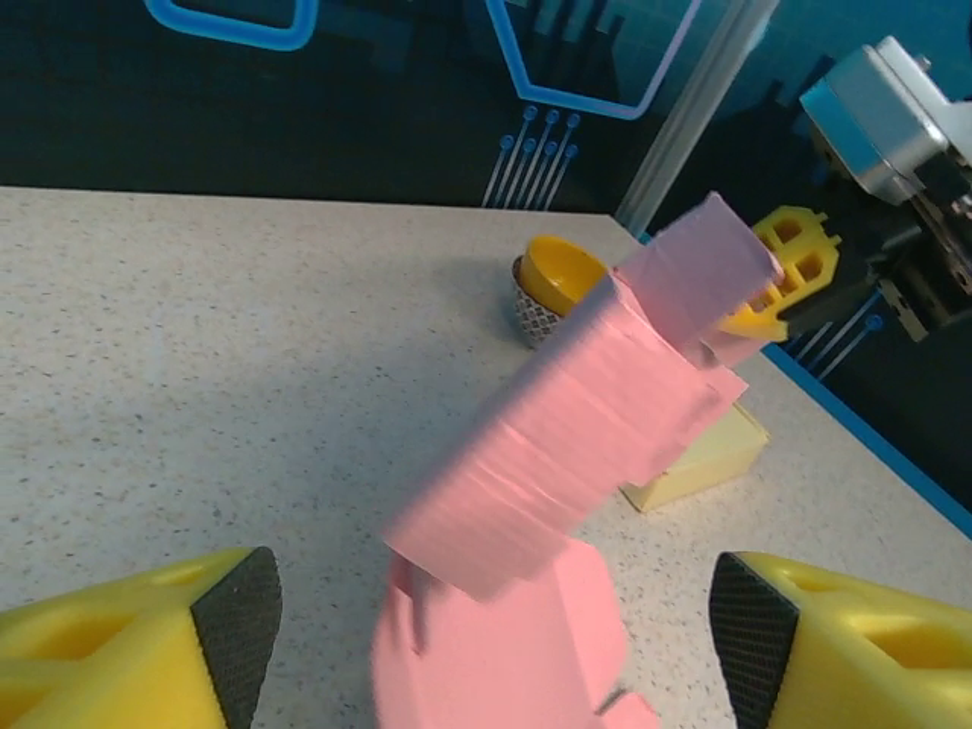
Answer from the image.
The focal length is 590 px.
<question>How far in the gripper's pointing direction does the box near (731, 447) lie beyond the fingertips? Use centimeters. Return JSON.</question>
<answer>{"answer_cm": 33.3}</answer>
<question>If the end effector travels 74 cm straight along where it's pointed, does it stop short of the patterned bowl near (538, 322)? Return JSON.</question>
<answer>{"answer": false}</answer>
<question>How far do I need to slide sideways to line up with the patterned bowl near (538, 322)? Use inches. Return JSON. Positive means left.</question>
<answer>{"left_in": -1.5}</answer>
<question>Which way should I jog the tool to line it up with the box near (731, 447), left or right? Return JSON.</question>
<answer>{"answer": "right"}</answer>
